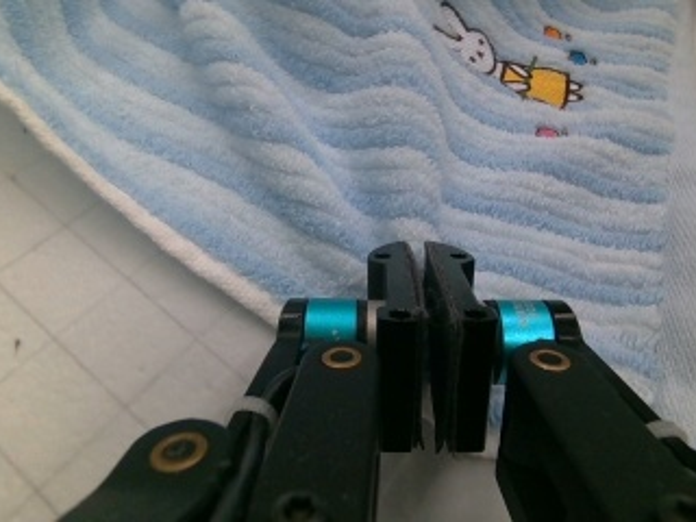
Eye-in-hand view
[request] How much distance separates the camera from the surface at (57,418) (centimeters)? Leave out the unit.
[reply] 9.9
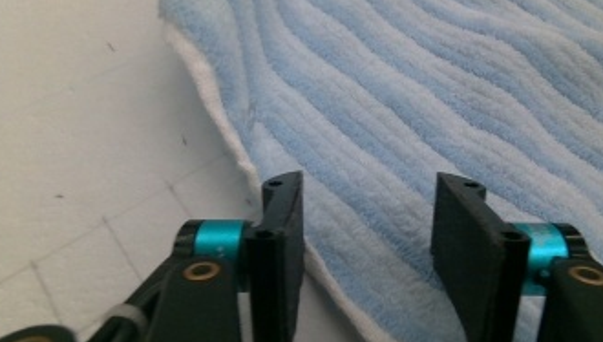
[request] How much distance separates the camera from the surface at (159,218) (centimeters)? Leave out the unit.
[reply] 11.8
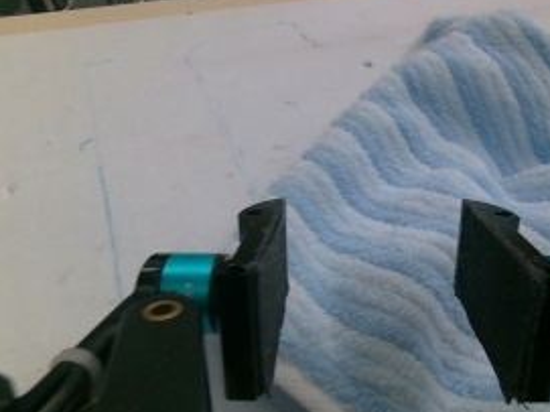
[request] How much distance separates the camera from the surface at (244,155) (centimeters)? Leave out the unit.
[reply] 19.3
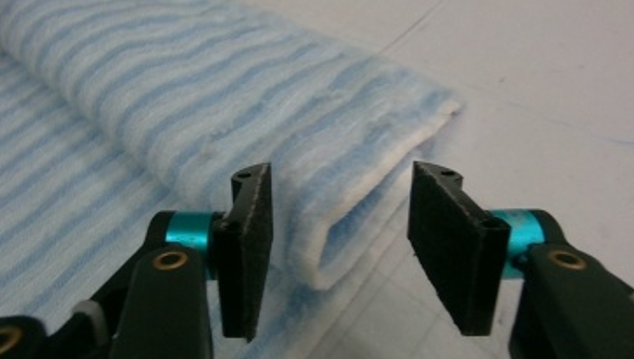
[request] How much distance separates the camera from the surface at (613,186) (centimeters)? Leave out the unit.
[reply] 15.0
